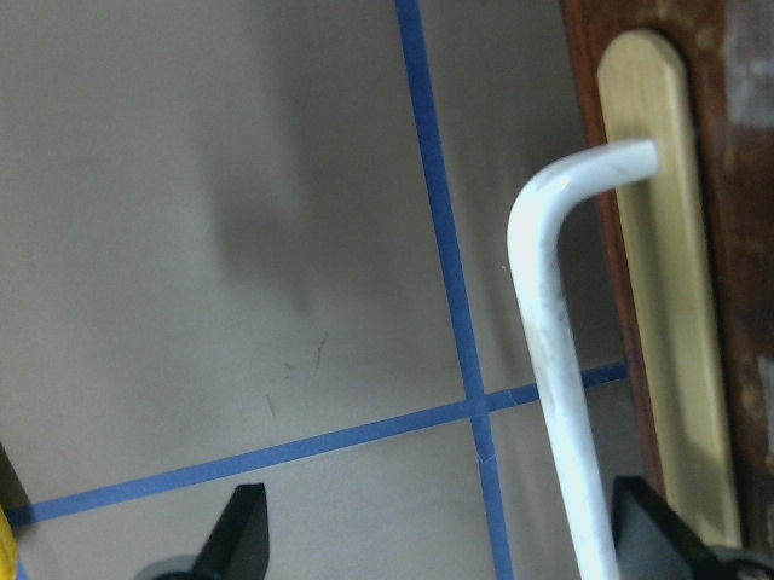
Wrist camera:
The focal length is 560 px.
the white handle seen at x=598, y=169 in-plane end effector correction (centimeters; use signs: + is right and up)	+4.1, +9.0
sensor-to-white handle seen at x=598, y=169 distance (centimeters)	14.3
